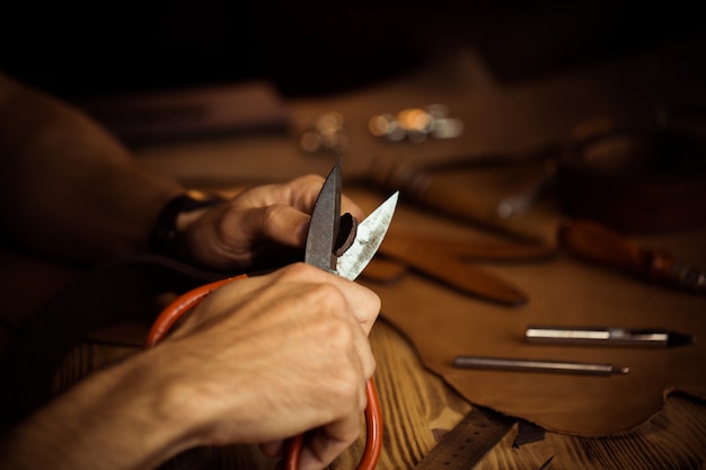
The black wristband located at 169,218 width? Reply in plain English.

It measures about 0.021 m.

